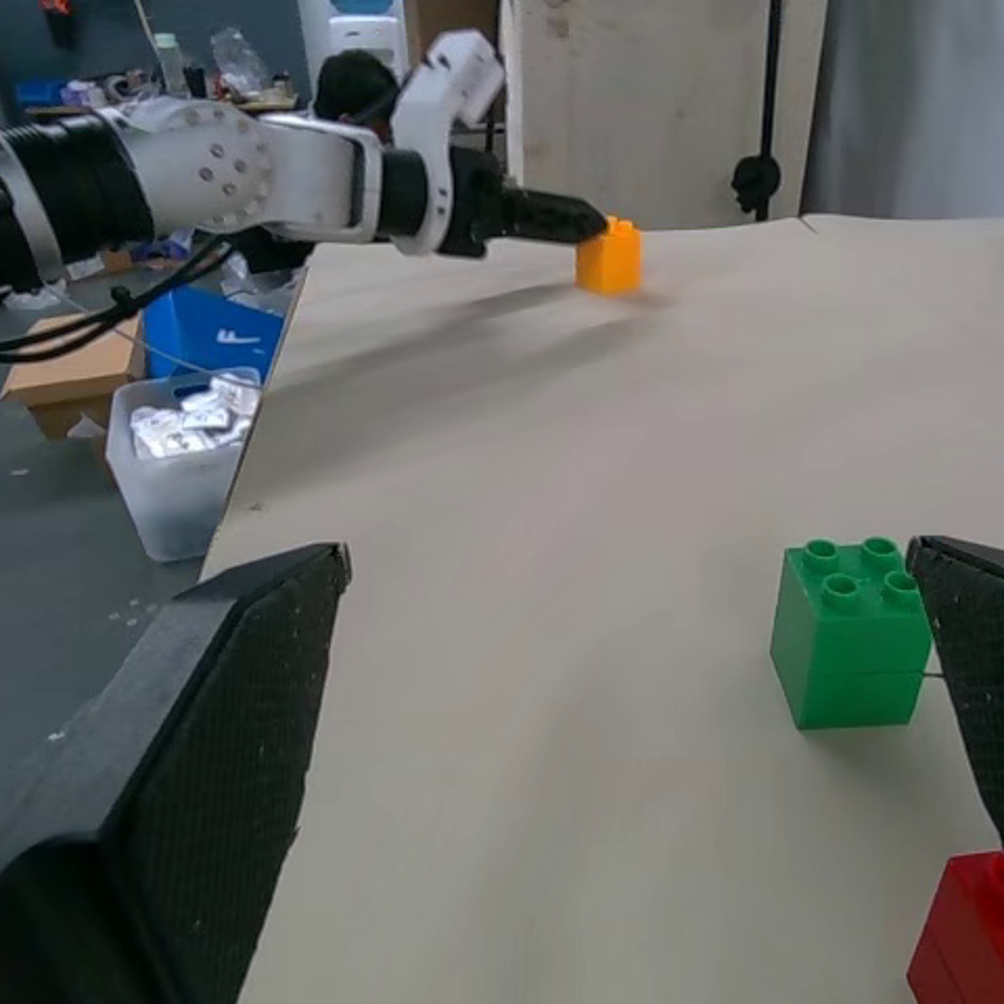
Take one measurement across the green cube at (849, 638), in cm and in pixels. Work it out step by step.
True size ≈ 4.7 cm
Edge pixels: (846, 547), (853, 725)
Size in the image = √((853 − 846)² + (725 − 547)²) = 178 px
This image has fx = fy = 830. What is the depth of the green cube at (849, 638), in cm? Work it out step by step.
Depth = focal length × true size ÷ size in the image = 830 × 4.7 ÷ 178 = 21.9 cm
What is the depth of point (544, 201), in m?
0.481
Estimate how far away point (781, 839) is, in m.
0.189
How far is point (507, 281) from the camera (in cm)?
55.6
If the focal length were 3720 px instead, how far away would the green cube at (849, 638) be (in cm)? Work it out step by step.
Depth = focal length × true size ÷ size in the image = 3720 × 4.7 ÷ 178 = 98.2 cm
